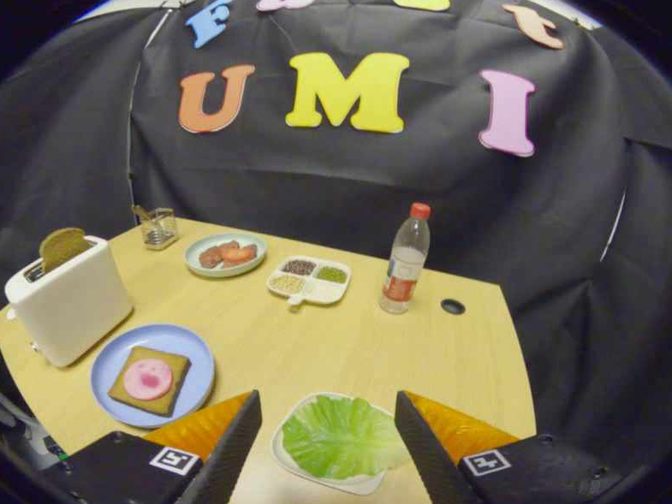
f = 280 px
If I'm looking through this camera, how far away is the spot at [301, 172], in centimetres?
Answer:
79.5 cm
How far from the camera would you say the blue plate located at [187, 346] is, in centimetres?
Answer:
35.0 cm
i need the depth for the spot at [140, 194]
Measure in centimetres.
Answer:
94.0 cm
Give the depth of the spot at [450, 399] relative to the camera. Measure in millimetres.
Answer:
299 mm
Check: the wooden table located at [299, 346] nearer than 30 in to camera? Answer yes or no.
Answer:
yes
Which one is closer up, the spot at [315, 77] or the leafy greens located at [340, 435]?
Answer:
the leafy greens located at [340, 435]
